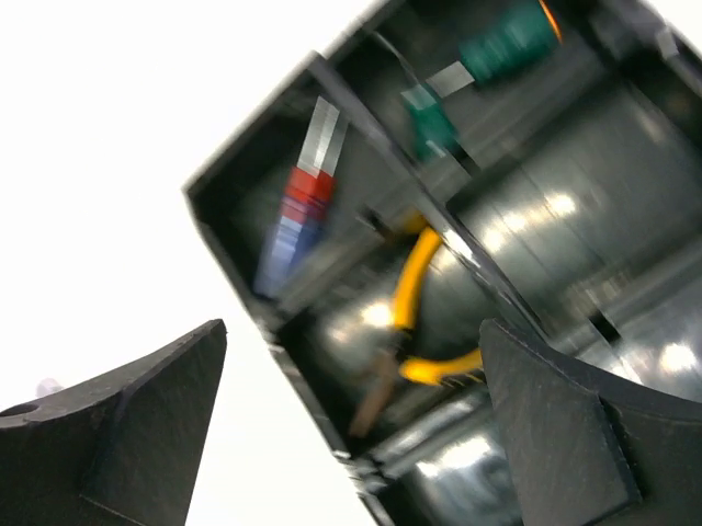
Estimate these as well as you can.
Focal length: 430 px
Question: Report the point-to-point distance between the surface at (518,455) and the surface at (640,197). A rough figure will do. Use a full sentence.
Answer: The Euclidean distance from the surface at (518,455) to the surface at (640,197) measures 24 cm.

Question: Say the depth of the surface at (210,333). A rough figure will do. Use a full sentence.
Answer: The distance from the camera to the surface at (210,333) is 13 cm.

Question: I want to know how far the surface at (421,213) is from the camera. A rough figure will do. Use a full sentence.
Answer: Seen from the camera, the surface at (421,213) lies at a depth of 25 cm.

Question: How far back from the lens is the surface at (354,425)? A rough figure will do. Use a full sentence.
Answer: In camera coordinates, the surface at (354,425) has a depth of 32 cm.

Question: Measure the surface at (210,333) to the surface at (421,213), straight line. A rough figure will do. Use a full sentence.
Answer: The distance of the surface at (210,333) from the surface at (421,213) is about 15 cm.

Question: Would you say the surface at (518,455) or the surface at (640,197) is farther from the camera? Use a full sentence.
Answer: From the camera's viewpoint, the farther of the surface at (518,455) and the surface at (640,197) is the surface at (640,197).

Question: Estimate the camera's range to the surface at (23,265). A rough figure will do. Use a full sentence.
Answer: From the look of it, the surface at (23,265) is 49 cm from the camera.

